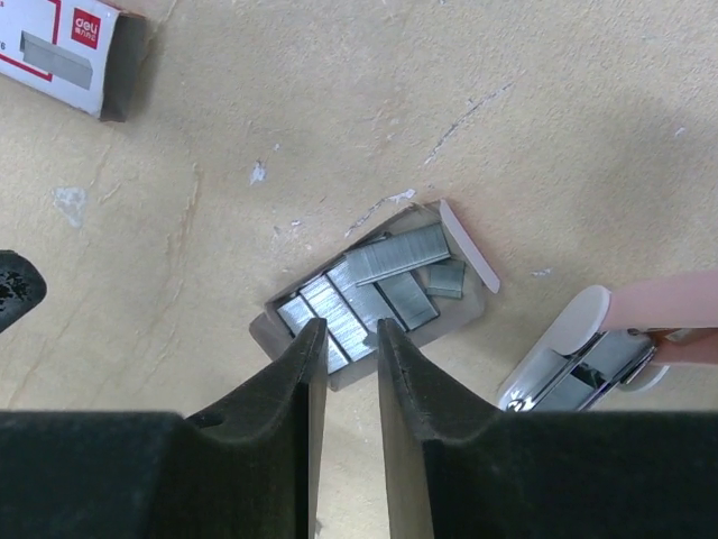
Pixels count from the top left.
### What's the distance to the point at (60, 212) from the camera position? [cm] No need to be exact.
Approximately 20 cm.

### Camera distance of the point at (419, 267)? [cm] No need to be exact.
Approximately 17 cm.

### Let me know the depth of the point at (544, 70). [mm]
Approximately 151 mm.

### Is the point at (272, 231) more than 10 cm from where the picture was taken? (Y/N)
Y.

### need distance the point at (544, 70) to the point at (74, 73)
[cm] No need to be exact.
Approximately 16 cm.

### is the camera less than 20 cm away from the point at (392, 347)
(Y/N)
Y.

